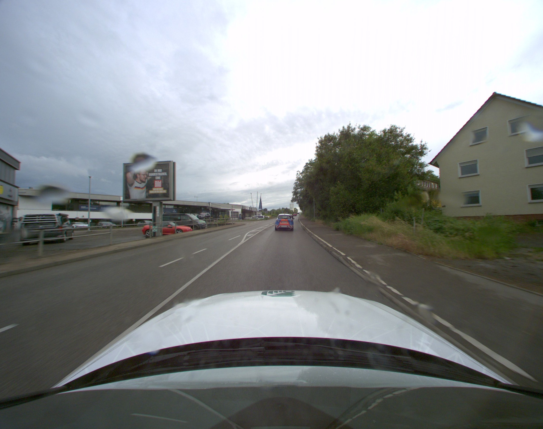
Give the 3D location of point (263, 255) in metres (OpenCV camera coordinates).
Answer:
(-0.45, 1.53, 7.55)

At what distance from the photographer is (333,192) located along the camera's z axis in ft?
61.3

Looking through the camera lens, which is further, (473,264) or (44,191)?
(44,191)

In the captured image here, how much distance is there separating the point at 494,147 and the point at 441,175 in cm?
403

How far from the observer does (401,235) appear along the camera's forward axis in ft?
26.0

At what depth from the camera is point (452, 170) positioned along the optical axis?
19.3 m

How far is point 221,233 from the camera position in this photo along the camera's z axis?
16.5 meters

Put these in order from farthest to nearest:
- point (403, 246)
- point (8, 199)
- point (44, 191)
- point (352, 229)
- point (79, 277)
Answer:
1. point (44, 191)
2. point (8, 199)
3. point (352, 229)
4. point (403, 246)
5. point (79, 277)

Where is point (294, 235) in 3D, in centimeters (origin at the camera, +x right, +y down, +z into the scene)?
(137, 157, 1456)

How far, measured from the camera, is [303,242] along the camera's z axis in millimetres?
11056

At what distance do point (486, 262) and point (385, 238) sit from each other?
3343mm

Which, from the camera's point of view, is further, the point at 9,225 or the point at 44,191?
the point at 44,191

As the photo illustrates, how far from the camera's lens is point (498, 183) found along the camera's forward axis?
16.8 metres

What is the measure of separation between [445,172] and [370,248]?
18123 mm

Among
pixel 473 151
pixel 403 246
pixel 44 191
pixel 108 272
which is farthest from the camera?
pixel 44 191

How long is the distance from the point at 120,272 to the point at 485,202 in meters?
25.4

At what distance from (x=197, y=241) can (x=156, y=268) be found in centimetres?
572

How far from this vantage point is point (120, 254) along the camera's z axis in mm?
7810

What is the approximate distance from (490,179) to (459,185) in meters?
1.98

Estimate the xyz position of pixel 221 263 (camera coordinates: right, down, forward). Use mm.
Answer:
(-1680, 1538, 6350)

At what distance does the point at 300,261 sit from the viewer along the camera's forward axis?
6523 mm

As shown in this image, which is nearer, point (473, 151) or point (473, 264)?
point (473, 264)

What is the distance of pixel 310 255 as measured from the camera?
7602mm
